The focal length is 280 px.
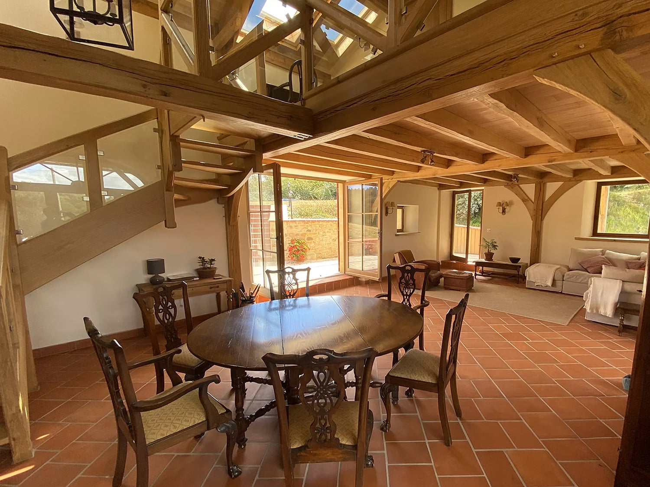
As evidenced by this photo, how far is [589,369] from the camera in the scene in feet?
8.54

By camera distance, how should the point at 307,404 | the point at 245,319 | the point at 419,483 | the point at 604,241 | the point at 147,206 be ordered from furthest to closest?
the point at 604,241 > the point at 147,206 > the point at 245,319 > the point at 419,483 > the point at 307,404

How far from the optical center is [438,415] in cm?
201

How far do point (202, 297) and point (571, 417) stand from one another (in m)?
4.02

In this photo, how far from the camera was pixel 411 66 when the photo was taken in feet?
5.19

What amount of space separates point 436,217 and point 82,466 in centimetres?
793

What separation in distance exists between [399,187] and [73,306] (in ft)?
19.8

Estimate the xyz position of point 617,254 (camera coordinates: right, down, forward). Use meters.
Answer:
(5.32, 0.20, 5.03)

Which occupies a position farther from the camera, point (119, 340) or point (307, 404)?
point (119, 340)

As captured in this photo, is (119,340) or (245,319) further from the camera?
(119,340)

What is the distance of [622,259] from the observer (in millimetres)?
4863

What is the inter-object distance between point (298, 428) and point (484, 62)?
1.99 metres

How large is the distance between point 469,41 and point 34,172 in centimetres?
329

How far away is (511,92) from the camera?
1820 mm

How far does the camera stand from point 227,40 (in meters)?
2.25

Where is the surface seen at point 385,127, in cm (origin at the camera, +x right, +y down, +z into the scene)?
(55, -106, 253)

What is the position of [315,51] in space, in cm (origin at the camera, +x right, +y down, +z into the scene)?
(-13, -272, 391)

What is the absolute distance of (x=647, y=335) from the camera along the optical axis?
1.31 m

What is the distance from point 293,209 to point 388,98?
7211 millimetres

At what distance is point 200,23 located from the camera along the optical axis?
5.59ft

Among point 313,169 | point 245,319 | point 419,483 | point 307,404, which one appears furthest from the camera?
point 313,169

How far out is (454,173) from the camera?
4.40 meters

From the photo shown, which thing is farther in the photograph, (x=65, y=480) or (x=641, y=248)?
(x=641, y=248)
